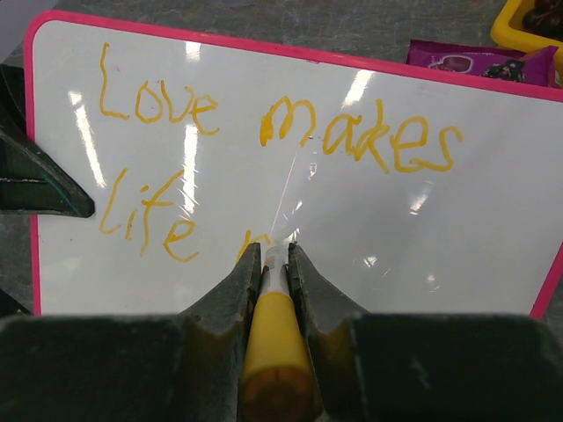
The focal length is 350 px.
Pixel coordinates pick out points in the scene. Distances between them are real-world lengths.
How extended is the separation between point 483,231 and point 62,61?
284 millimetres

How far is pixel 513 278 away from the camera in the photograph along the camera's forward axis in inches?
7.75

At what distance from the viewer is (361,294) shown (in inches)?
8.60

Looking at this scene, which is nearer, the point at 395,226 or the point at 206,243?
the point at 395,226

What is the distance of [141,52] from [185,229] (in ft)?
0.380

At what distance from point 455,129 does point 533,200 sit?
5.8 cm

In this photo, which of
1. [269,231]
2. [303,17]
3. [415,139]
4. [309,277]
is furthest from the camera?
[303,17]

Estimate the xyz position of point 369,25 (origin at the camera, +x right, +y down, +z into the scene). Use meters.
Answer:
(0.115, -0.239, 0.439)

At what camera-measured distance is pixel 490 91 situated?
0.584 feet

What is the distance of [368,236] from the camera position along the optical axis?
0.209 meters

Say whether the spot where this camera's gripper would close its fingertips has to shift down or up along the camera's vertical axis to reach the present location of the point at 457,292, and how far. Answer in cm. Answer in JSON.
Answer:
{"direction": "down", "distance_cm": 3.0}

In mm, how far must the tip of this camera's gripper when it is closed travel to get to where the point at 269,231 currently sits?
74

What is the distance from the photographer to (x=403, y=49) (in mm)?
415

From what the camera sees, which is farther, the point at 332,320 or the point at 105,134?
the point at 105,134

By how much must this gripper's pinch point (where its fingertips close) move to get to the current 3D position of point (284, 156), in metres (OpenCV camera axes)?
(0.005, -0.052, 0.060)

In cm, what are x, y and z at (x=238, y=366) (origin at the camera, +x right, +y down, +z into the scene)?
(-0.7, 2.8, 6.2)

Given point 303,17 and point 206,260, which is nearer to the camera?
point 206,260

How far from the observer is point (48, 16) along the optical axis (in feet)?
0.718

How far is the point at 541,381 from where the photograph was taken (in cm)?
3.1

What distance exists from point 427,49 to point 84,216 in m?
0.343

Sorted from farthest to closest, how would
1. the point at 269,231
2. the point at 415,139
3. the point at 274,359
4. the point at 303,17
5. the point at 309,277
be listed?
the point at 303,17, the point at 269,231, the point at 415,139, the point at 309,277, the point at 274,359

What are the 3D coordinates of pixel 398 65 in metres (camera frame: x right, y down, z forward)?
(0.064, -0.079, 0.184)

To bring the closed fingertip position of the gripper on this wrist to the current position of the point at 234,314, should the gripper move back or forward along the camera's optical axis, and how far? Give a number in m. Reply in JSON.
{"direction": "back", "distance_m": 0.070}

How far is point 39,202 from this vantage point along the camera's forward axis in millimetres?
244

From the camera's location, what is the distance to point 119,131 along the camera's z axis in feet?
0.752

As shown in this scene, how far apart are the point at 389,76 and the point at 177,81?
4.98 inches

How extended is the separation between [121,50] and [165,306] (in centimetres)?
17.7
